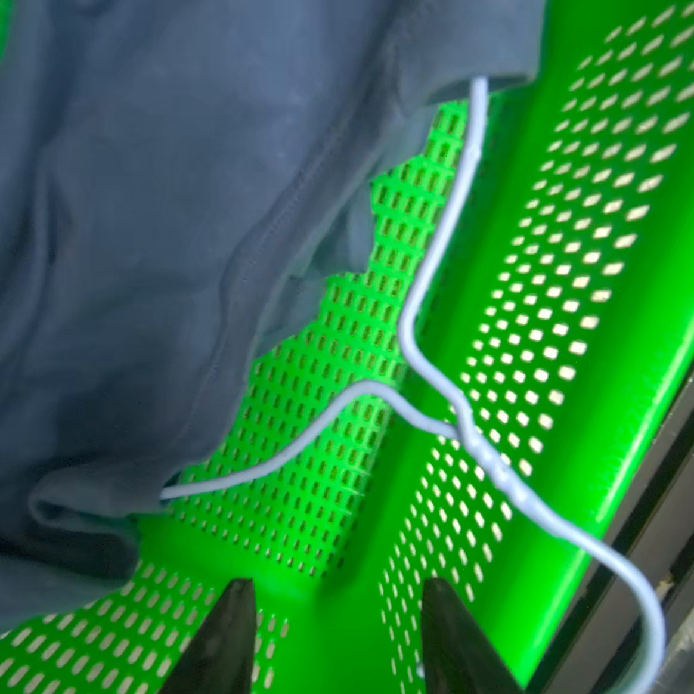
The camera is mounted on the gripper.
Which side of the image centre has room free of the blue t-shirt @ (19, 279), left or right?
right

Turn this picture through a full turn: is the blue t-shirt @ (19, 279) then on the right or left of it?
left

